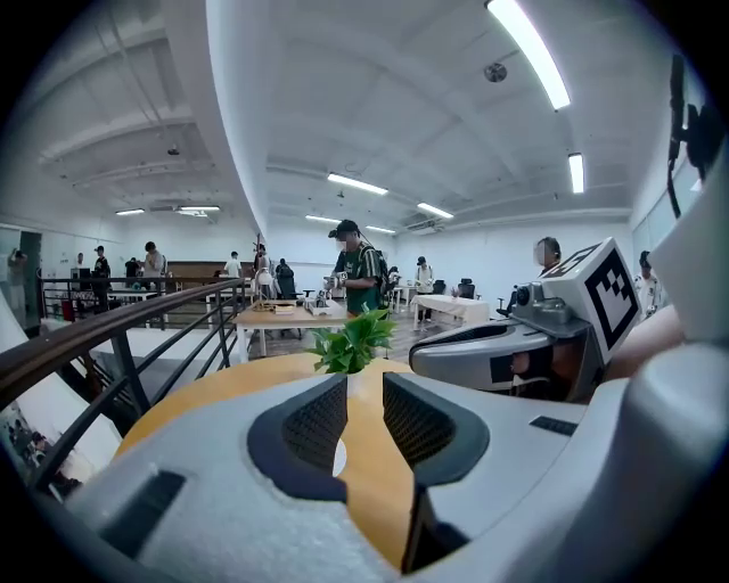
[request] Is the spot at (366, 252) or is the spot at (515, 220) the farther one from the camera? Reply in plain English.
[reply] Of the spot at (366, 252) and the spot at (515, 220), the camera is farther from the spot at (515, 220).
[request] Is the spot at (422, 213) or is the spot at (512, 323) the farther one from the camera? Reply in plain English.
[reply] Of the spot at (422, 213) and the spot at (512, 323), the camera is farther from the spot at (422, 213).
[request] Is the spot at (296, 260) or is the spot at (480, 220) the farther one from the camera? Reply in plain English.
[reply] Of the spot at (296, 260) and the spot at (480, 220), the camera is farther from the spot at (296, 260).
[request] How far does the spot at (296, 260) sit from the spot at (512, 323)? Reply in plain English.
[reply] The vector from the spot at (512, 323) to the spot at (296, 260) has a length of 6.04 m.
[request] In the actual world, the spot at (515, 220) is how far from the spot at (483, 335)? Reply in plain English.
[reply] The vector from the spot at (515, 220) to the spot at (483, 335) has a length of 5.62 m.
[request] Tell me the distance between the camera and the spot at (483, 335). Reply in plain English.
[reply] The estimated depth of the spot at (483, 335) from the camera is 0.14 m.
